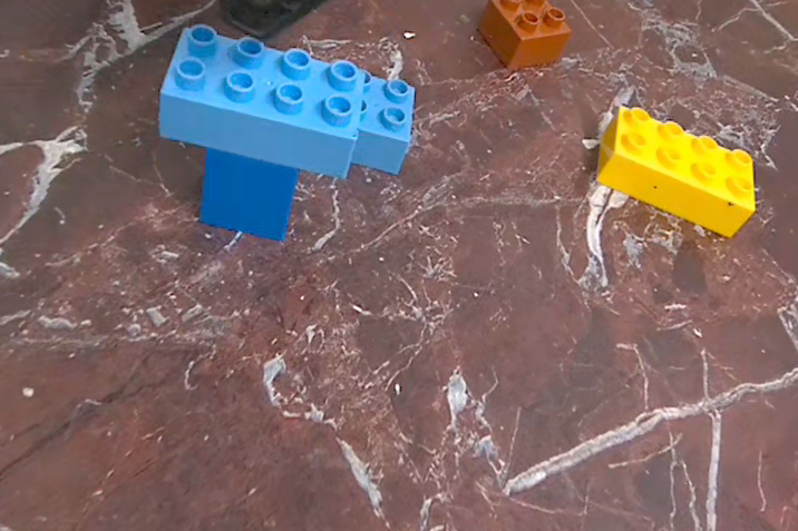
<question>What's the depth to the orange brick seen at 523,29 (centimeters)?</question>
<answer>36.7</answer>
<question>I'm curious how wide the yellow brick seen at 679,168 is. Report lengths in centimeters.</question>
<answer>3.6</answer>
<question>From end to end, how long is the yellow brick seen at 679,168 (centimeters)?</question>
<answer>7.0</answer>
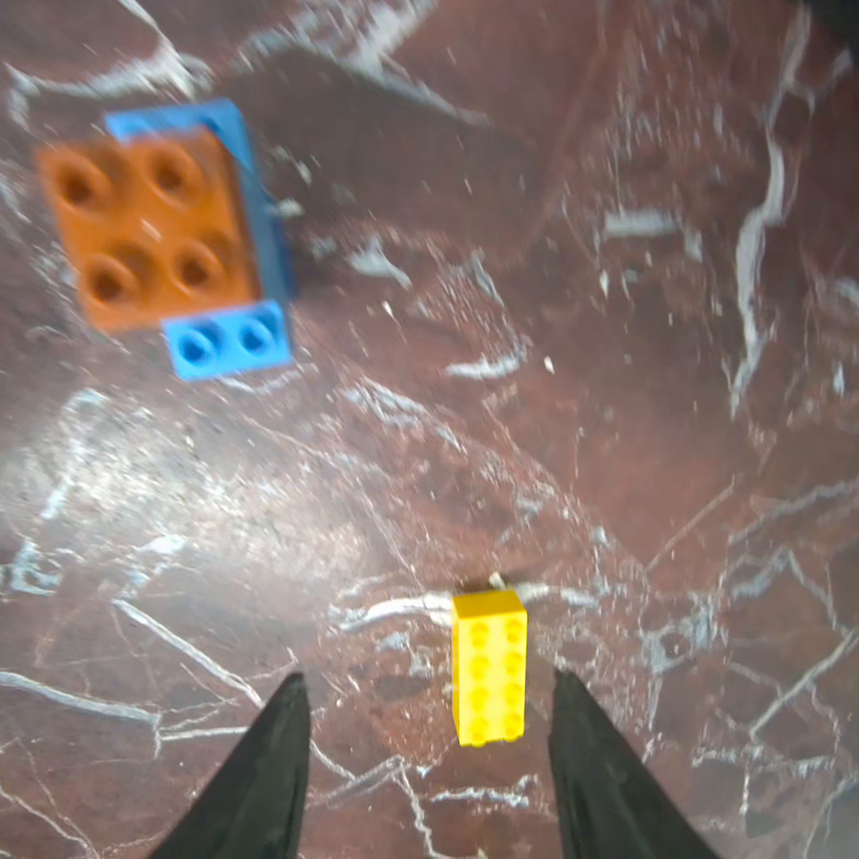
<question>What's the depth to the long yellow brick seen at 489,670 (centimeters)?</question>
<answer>22.3</answer>
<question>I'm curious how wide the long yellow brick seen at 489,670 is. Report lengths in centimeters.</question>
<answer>3.5</answer>
